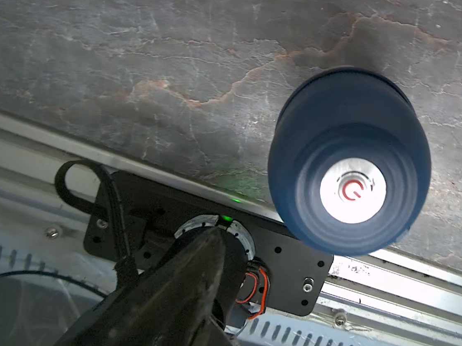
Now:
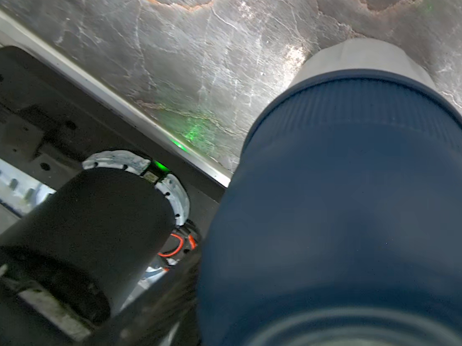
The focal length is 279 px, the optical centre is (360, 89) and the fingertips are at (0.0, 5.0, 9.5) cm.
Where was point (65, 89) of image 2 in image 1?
[153, 185]
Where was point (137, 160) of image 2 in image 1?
[210, 217]
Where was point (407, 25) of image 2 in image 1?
[350, 51]
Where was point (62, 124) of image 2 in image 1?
[155, 213]
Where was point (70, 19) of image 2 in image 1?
[149, 138]
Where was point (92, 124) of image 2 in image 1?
[175, 205]
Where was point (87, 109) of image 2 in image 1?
[169, 194]
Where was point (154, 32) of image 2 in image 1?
[202, 123]
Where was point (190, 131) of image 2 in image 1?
[240, 184]
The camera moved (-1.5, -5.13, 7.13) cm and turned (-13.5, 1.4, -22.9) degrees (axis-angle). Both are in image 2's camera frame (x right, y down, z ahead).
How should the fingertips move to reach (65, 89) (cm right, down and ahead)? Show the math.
In image 1: (153, 185)
Lens distortion: small
With the camera's turn undone = (153, 185) rotated by (13.5, -1.4, 22.9) degrees = (138, 31)
Shift in x = 138 - 65 = 73 px
Pixels from centre = 138 - 360 = -222 px
Depth = (focal length · move right - pixels from centre · move ahead) / shift = (279 · (-1.5) - (-222) · 7.13) / 73 = (-418.5 - (-1582.86)) / 73 = 1164.36 / 73 = 16.0 cm
Right of the camera = (x - centre x) · depth / focal length = (65 - 360) · 16.0 / 279 = -16.9 cm
Down from the camera = (y - centre y) · depth / focal length = (89 - 89) · 16.0 / 279 = 0.0 cm
Offset = (right, down, depth) - fingertips = (-16.9, 0.0, 16.0) - (0.0, 5.0, 9.5) = (-16.9, -5.0, 6.5) cm
If I closed now, would that point be between the fingertips? no
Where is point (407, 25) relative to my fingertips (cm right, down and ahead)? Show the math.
In image 1: (350, 51)
Lens distortion: small
With the camera's turn undone = (350, 51) rotated by (13.5, -1.4, 22.9) degrees = (373, -20)
Shift in y = -20 - 25 = -45 px
Pixels from centre = -20 - 89 = -109 px
Depth = (focal length · move down - pixels from centre · move ahead) / shift = (279 · (-5.13) - (-109) · 7.13) / (-45) = (-1431.27 - (-777.17)) / (-45) = -654.1 / (-45) = 14.5 cm
Right of the camera ≈ 2.4 cm
Down from the camera ≈ -3.1 cm
Offset = (right, down, depth) - fingertips = (2.4, -3.1, 14.5) - (0.0, 5.0, 9.5) = (2.4, -8.1, 5.0) cm
If I closed now, would that point be between the fingertips? no
